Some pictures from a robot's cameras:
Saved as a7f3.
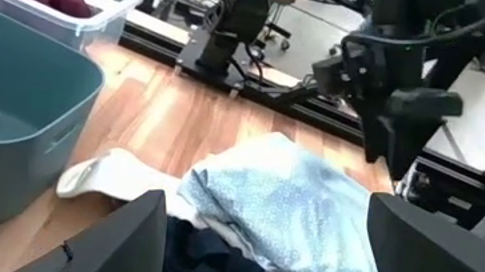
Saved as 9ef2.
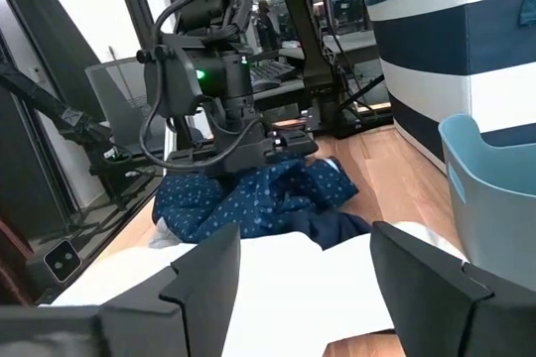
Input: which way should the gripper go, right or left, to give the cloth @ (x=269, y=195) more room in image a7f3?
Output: left
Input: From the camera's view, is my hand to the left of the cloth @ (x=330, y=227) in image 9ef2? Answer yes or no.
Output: yes
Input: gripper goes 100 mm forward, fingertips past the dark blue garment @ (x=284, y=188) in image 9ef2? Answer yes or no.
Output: no
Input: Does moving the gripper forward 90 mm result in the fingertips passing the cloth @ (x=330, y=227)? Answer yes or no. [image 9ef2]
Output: no
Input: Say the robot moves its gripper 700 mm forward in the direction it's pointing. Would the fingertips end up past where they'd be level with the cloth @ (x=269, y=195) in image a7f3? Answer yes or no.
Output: yes
